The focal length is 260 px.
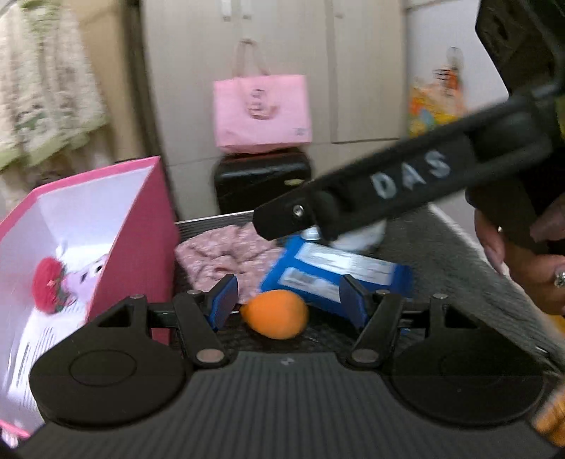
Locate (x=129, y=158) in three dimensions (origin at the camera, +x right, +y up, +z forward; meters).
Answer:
(-0.718, 0.277, 1.034)

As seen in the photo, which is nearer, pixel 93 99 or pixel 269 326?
pixel 269 326

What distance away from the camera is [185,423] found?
0.034 meters

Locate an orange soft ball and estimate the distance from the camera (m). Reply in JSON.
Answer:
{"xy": [277, 313], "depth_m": 0.183}

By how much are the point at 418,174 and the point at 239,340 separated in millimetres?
192

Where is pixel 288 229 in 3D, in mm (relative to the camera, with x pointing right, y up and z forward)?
(1, -5, 121)

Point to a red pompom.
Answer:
[46, 286]

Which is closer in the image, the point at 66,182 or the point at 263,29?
the point at 66,182

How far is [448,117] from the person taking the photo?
63.2 centimetres

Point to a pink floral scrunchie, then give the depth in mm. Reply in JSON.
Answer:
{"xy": [226, 256], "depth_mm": 241}

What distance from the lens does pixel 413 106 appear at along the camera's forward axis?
32.43 inches

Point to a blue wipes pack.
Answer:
(335, 275)

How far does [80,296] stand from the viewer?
19.6cm

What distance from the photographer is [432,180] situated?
0.056 m

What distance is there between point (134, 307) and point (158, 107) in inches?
38.88

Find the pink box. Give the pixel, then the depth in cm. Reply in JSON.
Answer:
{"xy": [141, 226], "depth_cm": 19.1}

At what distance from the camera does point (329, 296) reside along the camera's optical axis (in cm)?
20.8

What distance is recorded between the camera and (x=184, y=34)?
725 millimetres

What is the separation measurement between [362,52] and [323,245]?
969 millimetres

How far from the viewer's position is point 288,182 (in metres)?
0.871

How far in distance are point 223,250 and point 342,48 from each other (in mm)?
966

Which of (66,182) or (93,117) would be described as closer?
(66,182)
